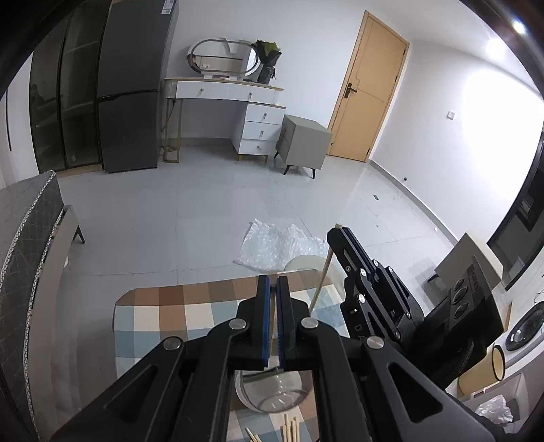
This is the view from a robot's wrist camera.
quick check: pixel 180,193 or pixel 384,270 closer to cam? pixel 384,270
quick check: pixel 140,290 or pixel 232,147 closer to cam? pixel 140,290
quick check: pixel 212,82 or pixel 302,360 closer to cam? pixel 302,360
